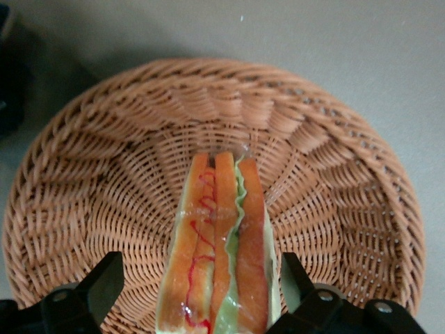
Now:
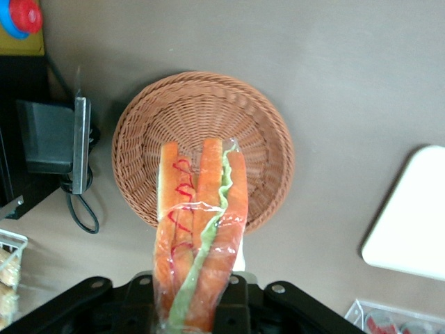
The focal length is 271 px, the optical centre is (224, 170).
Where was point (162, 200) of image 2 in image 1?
moved
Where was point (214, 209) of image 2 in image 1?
moved
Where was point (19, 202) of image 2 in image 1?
out of view
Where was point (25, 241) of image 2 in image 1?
out of view
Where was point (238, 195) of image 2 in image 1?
moved
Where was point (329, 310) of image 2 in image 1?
on the gripper
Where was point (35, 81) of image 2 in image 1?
out of view
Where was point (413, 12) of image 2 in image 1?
out of view
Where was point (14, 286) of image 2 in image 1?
out of view
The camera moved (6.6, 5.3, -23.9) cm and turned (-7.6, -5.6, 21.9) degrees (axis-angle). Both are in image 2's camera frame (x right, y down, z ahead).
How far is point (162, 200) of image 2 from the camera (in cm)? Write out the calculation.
Match in image 1: it moved, so can't triangulate
Estimated depth: about 12.9 cm
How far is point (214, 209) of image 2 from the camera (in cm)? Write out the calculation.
Match in image 1: it moved, so can't triangulate
Estimated depth: about 12.3 cm
